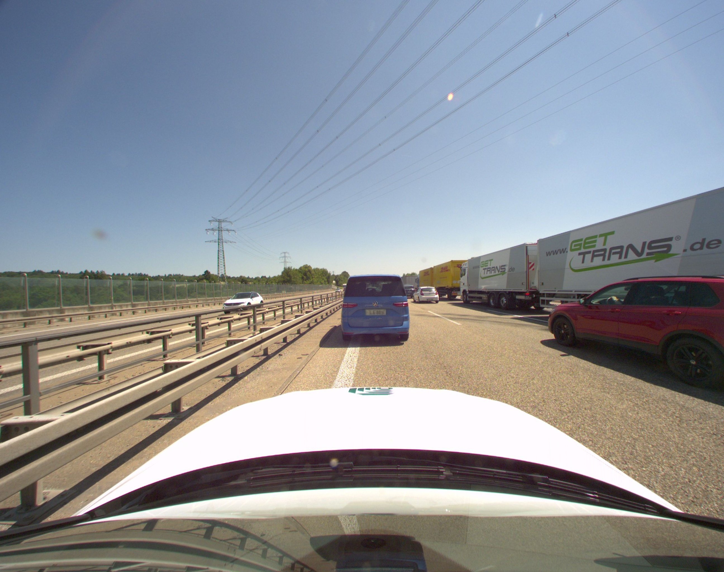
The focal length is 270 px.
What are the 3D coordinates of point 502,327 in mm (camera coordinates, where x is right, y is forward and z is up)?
(4814, 9668, -1513)

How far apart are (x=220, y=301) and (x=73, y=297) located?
1889cm

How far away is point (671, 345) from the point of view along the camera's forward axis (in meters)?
4.24

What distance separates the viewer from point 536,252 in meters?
13.2

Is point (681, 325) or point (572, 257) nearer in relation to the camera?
point (681, 325)

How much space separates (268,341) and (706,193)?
10.5m

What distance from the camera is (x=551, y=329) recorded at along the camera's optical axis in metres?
7.09

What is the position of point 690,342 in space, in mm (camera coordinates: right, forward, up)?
(4758, 3982, -847)

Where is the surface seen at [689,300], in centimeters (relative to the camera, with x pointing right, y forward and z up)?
(493, 414, -24)

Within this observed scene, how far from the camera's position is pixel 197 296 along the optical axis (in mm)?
37093

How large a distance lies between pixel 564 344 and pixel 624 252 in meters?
4.61

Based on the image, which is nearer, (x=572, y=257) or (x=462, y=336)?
(x=462, y=336)

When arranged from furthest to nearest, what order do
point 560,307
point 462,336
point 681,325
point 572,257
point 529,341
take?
point 572,257 > point 462,336 > point 529,341 > point 560,307 > point 681,325

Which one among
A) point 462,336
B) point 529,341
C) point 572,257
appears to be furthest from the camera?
point 572,257

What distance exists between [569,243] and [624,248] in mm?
2327

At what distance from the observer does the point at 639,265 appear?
26.6 ft

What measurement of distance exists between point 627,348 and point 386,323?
484 cm

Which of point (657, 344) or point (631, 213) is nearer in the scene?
point (657, 344)

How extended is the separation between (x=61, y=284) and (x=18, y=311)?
10.8 ft

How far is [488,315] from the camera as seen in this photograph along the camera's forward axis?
44.9 ft

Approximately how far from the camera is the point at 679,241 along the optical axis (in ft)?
23.1

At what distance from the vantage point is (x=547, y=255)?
40.2 feet

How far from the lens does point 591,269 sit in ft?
32.7
